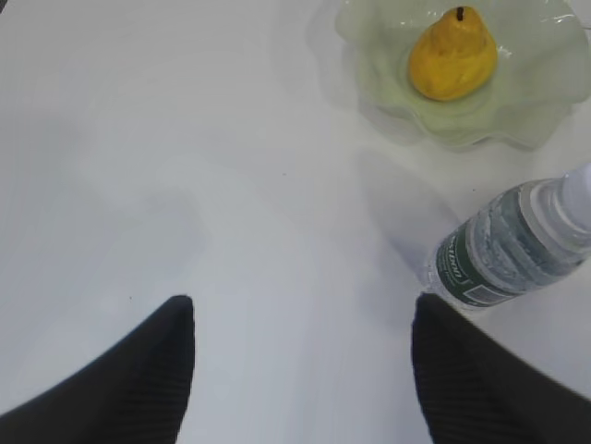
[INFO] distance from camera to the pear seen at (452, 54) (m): 0.374
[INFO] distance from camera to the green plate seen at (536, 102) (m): 0.414
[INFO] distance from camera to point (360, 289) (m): 0.360
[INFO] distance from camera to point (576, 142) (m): 0.418
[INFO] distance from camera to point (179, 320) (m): 0.104
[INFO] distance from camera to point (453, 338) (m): 0.093
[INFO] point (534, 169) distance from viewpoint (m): 0.407
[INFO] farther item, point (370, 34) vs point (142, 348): point (370, 34)
